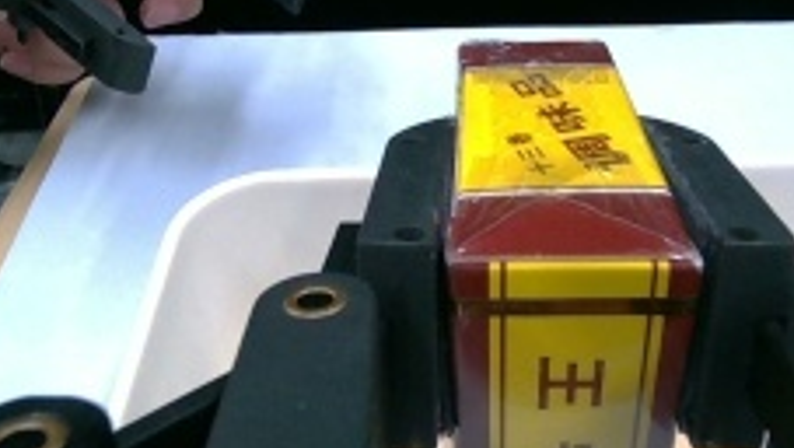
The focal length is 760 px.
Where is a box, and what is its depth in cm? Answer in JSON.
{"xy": [561, 246], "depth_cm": 7.5}
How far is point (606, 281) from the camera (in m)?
0.074
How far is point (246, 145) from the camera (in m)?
0.365
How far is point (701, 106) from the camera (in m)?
0.403
